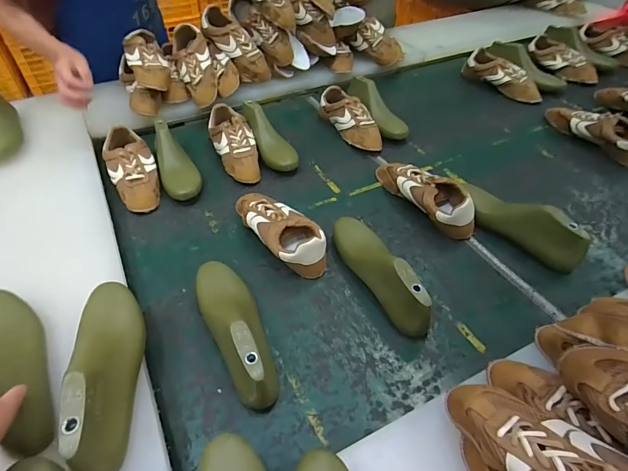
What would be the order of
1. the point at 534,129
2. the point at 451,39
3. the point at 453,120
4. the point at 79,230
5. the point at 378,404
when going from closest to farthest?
the point at 378,404 → the point at 79,230 → the point at 534,129 → the point at 453,120 → the point at 451,39

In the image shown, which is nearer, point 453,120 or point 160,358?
point 160,358

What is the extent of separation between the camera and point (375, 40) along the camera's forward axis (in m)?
1.150

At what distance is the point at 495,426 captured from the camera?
39.8 centimetres

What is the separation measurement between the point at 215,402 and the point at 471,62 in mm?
1210

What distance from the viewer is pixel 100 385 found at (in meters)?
0.394

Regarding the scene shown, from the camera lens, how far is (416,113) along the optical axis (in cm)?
123.9

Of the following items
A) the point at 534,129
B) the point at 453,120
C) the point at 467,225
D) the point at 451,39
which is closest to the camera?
the point at 467,225

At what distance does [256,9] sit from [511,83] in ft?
2.493

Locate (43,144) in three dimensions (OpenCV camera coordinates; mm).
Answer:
(-605, -203, 800)

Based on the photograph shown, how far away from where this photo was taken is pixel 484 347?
0.578 meters

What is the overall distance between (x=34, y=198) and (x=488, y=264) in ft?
2.780

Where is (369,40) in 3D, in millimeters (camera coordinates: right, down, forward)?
(164, -588, 1155)

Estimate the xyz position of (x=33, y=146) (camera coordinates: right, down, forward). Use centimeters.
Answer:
(-62.8, -19.9, 80.0)

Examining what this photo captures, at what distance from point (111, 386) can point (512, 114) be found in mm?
1113

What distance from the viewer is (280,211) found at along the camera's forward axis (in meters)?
0.679

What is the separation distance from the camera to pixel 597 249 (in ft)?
2.439

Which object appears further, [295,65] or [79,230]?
[295,65]

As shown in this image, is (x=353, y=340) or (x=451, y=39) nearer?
(x=353, y=340)

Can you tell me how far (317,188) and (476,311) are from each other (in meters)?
0.389

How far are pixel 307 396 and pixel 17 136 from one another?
2.891ft

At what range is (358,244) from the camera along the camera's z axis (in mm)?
630

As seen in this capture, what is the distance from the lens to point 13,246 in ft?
1.925
